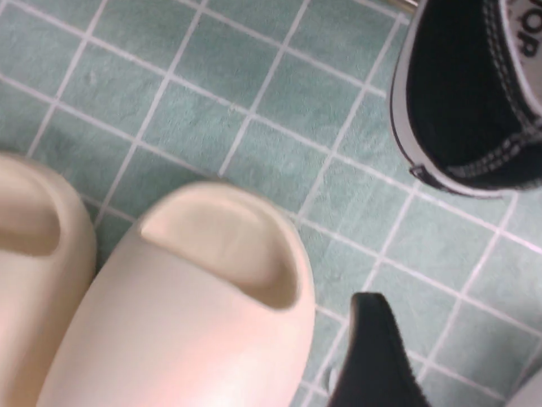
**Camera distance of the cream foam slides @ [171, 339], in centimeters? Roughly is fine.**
21 centimeters.

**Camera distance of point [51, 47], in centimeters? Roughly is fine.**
27 centimeters.

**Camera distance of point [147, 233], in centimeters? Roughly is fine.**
25 centimeters.

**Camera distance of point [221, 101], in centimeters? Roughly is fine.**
27 centimeters.

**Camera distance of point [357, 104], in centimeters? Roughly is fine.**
27 centimeters.

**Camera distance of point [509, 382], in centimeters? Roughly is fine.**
28 centimeters.

